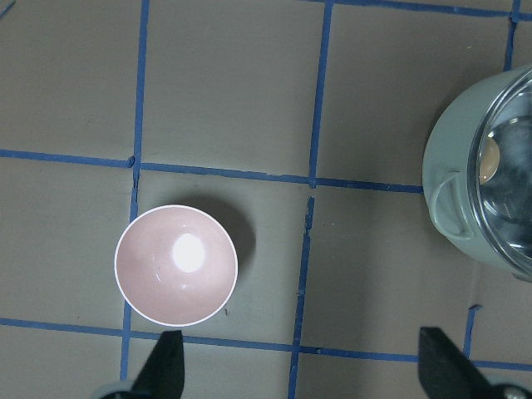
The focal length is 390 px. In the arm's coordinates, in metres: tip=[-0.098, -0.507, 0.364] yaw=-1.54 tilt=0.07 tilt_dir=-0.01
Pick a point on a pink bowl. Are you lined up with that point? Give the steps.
Pink bowl: at (176, 263)
Going straight down, the gripper lands at: (279, 232)
Gap right in the image ≈ -0.140 m
Gap up in the image ≈ -0.040 m
Image right, in the arm's axes = (cos(yaw), sin(yaw)) = (cos(-1.54), sin(-1.54)) = (0.031, -1.000)
Image up, in the arm's axes = (-sin(yaw), cos(yaw)) = (1.000, 0.031)
Move = gap right * image right + gap up * image up = -0.140 * (0.031, -1.000) + (-0.040) * (1.000, 0.031) = (-0.044, 0.139) m
Goal = tip + move = (-0.098, -0.507) + (-0.044, 0.139) = (-0.142, -0.368) m
Distance to move = sqrt((-0.044)^2 + 0.139^2) = 0.146 m
Lined up (within 0.02 m)? 0.146 >= 0.02, so no
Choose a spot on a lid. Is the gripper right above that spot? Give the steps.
Lid: at (499, 179)
Going straight down, the gripper lands at: (279, 232)
Gap right in the image ≈ 0.274 m
Gap up in the image ≈ 0.066 m
Image right, in the arm's axes = (cos(yaw), sin(yaw)) = (cos(-1.54), sin(-1.54)) = (0.031, -1.000)
Image up, in the arm's axes = (-sin(yaw), cos(yaw)) = (1.000, 0.031)
Move = gap right * image right + gap up * image up = 0.274 * (0.031, -1.000) + 0.066 * (1.000, 0.031) = (0.074, -0.272) m
Goal = tip + move = (-0.098, -0.507) + (0.074, -0.272) = (-0.024, -0.779) m
Distance to move = sqrt(0.074^2 + (-0.272)^2) = 0.282 m
Lined up (within 0.02 m)? 0.282 >= 0.02, so no
